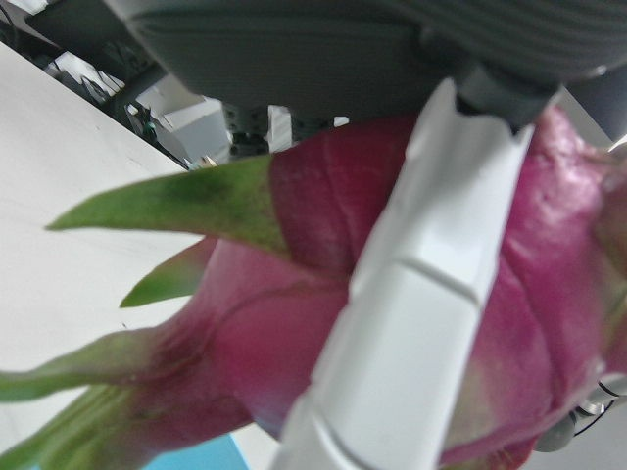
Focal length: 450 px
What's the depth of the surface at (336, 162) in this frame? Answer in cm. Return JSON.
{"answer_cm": 9.2}

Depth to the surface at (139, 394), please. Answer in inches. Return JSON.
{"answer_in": 4.7}

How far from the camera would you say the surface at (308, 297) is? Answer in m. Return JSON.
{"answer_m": 0.099}

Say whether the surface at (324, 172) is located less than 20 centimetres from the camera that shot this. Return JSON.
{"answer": true}

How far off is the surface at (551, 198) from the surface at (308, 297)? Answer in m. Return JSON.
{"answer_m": 0.053}

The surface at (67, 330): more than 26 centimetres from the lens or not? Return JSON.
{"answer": true}

